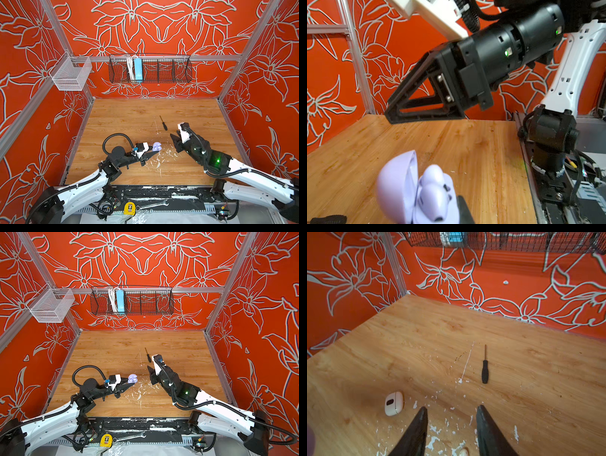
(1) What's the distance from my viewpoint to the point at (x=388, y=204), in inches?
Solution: 2.5 inches
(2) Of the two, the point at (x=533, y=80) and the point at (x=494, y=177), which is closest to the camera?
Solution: The point at (x=494, y=177)
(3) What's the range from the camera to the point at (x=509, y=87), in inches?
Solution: 27.6 inches
